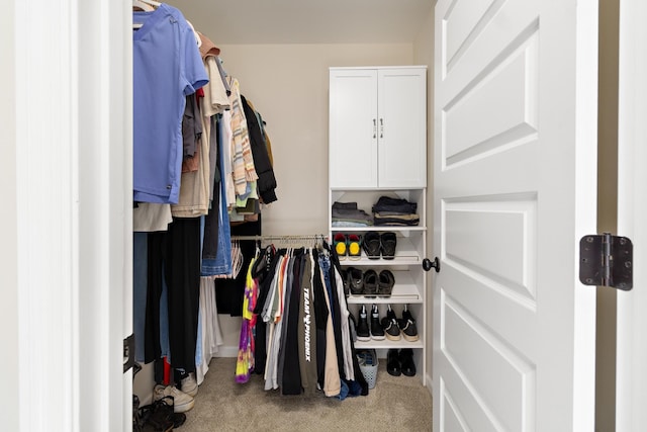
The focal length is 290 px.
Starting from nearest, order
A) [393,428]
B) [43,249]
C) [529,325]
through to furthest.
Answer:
1. [43,249]
2. [529,325]
3. [393,428]

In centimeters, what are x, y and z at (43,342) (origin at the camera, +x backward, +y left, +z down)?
(-38, 37, 17)

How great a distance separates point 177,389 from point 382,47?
286cm

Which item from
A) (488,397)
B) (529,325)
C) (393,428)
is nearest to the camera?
(529,325)

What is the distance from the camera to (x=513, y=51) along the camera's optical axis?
689 millimetres

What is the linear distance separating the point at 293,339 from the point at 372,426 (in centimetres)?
64

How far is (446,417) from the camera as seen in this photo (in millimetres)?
1077

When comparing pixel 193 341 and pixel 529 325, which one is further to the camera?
pixel 193 341

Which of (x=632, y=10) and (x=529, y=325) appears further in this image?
(x=529, y=325)

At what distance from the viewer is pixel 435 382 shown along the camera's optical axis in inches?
46.8

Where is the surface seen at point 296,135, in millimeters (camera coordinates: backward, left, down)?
(-2412, 222, -670)

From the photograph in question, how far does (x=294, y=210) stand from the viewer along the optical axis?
7.96 feet

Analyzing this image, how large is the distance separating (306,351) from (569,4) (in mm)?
1713

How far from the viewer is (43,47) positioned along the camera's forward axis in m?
0.38

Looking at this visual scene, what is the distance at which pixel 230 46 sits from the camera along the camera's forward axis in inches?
94.0

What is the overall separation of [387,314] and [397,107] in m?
1.53

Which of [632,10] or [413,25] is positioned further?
[413,25]

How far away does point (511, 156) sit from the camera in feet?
2.23

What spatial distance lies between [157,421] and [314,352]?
35.6 inches

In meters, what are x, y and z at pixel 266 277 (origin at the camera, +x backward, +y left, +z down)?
(-1.82, 0.36, 0.39)

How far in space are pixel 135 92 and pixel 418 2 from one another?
1838mm

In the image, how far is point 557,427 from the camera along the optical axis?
0.55 meters

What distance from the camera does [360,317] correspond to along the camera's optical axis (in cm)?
215
